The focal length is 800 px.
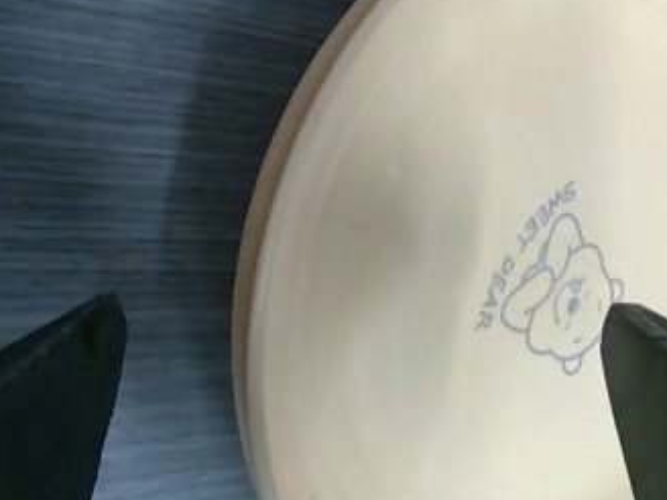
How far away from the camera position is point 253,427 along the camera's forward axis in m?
0.145

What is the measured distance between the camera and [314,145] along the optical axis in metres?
0.141

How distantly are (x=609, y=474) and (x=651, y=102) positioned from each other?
0.104 meters

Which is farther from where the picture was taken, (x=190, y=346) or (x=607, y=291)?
(x=607, y=291)

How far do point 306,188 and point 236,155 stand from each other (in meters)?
0.029

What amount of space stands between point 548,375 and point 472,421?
25mm

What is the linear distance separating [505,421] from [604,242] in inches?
2.12

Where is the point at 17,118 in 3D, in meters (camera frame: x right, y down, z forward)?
(-0.059, -0.025, 0.153)

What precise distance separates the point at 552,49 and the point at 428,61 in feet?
0.122

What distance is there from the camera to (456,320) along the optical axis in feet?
0.626

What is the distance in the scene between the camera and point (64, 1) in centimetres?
15.2

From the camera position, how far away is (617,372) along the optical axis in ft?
0.461

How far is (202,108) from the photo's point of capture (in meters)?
0.167

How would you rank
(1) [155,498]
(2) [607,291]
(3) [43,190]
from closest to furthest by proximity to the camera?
(3) [43,190], (1) [155,498], (2) [607,291]

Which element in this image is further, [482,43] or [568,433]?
[568,433]

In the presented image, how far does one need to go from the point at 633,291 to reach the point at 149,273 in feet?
0.428

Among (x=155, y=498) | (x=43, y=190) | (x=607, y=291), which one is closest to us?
(x=43, y=190)

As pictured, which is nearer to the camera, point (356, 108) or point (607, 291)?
point (356, 108)

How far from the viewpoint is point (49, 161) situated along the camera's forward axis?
157 millimetres

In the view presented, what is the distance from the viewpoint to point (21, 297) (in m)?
0.160

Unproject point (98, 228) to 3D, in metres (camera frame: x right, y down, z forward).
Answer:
(-0.047, -0.004, 0.163)

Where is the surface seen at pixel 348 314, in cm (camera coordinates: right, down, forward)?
(0.4, 1.4, 17.6)

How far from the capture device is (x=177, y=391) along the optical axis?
17.8 cm
